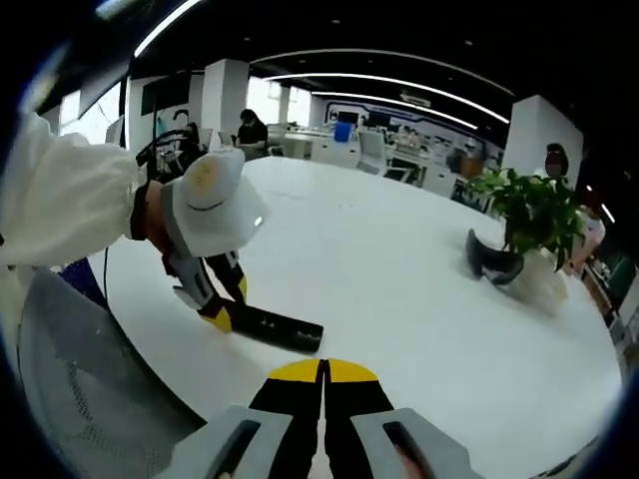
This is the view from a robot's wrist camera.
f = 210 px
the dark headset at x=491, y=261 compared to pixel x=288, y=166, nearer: the dark headset at x=491, y=261
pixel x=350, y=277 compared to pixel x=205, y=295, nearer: pixel x=205, y=295
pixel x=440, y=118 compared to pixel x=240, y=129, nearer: pixel x=240, y=129
